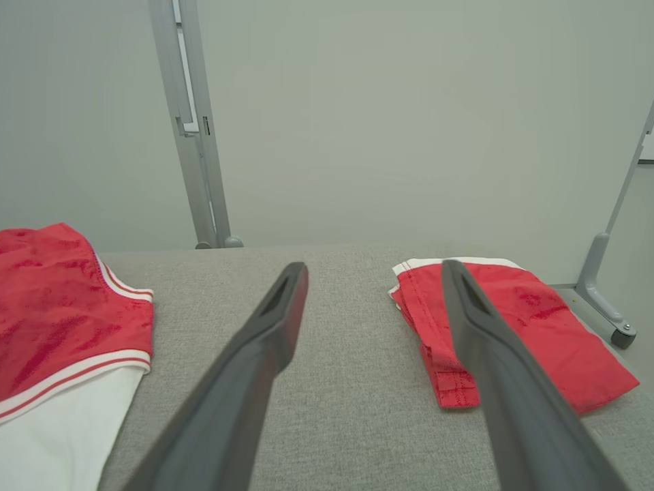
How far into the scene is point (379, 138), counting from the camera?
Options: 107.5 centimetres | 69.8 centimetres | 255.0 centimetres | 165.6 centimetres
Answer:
69.8 centimetres
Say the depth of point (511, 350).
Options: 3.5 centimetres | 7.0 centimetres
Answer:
7.0 centimetres
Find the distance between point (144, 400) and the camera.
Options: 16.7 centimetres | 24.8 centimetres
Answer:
24.8 centimetres
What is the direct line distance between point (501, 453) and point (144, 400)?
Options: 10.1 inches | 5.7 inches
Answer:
10.1 inches
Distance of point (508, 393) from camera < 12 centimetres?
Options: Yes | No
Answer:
Yes
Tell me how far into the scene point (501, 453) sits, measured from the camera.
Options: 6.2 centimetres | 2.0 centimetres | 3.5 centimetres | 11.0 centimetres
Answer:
6.2 centimetres
